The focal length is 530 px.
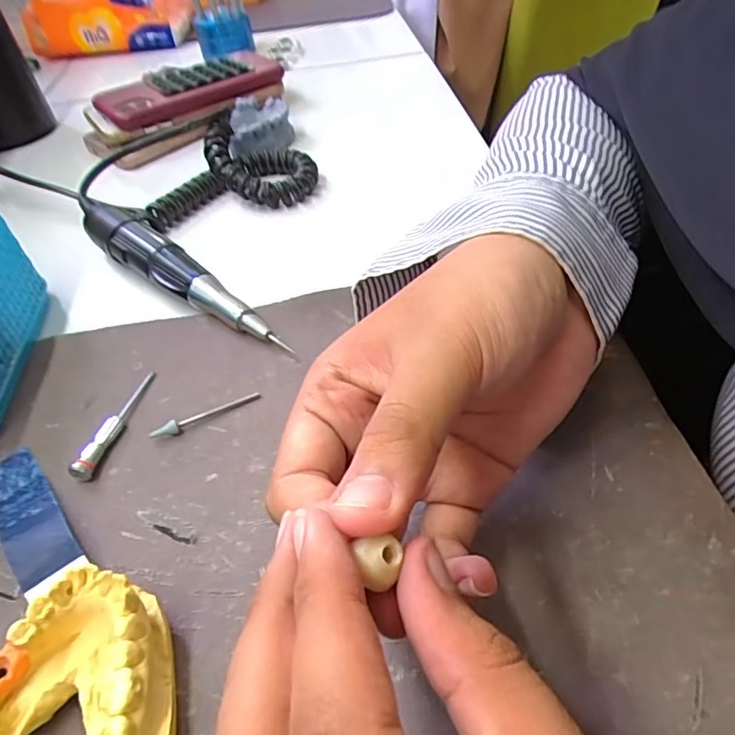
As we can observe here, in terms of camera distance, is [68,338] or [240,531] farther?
[68,338]

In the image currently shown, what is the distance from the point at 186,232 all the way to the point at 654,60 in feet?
0.918

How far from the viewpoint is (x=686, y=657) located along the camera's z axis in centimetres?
15.9

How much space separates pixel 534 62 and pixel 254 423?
0.824m

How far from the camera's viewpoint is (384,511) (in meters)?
0.104

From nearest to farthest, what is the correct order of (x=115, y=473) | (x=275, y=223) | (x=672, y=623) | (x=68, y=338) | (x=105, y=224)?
(x=672, y=623) < (x=115, y=473) < (x=68, y=338) < (x=105, y=224) < (x=275, y=223)

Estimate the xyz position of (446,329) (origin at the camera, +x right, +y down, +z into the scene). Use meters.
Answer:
(0.020, -0.010, 0.136)

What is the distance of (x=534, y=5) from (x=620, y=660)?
2.673ft

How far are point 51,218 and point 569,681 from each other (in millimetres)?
401

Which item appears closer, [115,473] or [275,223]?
[115,473]

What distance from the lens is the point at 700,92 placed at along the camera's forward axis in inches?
8.44

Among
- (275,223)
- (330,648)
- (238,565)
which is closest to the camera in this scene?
(330,648)

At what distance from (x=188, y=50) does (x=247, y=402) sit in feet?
1.805

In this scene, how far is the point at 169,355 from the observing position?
0.884ft

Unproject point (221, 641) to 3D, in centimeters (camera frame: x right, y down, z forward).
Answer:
(-4.7, 8.9, 17.3)

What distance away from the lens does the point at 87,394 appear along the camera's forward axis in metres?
0.253

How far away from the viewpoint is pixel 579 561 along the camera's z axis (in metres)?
0.182

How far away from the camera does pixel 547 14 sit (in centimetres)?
74.8

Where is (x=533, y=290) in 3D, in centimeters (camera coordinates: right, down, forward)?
(4.5, -2.1, 14.6)

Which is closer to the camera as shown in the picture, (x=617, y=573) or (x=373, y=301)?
(x=617, y=573)

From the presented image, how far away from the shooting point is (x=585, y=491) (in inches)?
7.87

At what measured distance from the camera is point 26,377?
0.267 metres

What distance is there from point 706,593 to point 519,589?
5.9cm
